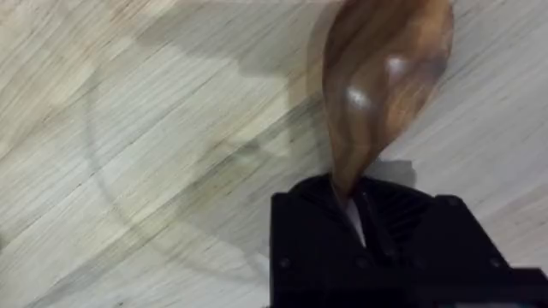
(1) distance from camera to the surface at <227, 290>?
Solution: ~0.236 metres
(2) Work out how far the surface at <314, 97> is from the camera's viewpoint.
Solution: ~0.195 metres
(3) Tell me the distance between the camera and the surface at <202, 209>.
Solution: ~0.218 metres
